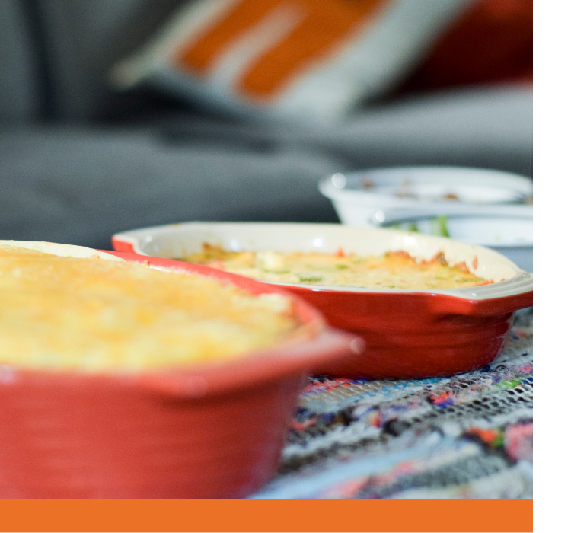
How far does the red ceramic baking dish at column 378, row 311 extend at its longest? (in millimetres)

256

Judging from the image, how far is the food in dish at column 340, row 268 from the white bowl at column 418, row 189? (in millimetres)

303

Along whichever side is longest, how long is the food in dish at column 340, row 268? (in millimetres)

223

